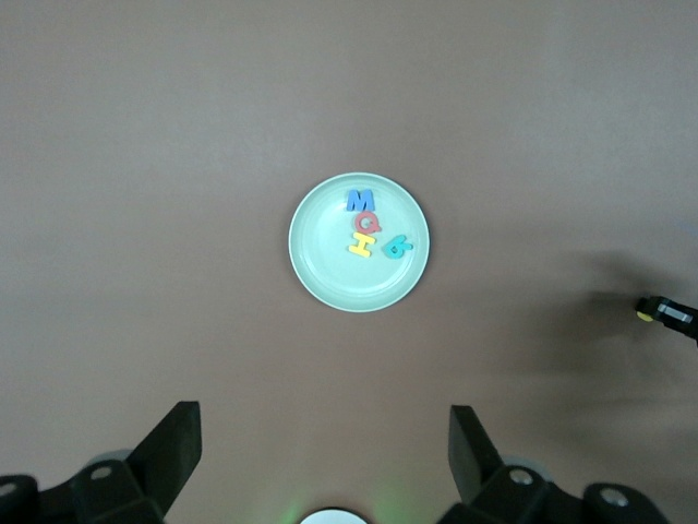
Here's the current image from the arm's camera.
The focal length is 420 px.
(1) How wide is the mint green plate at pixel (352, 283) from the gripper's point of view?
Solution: 19.9 centimeters
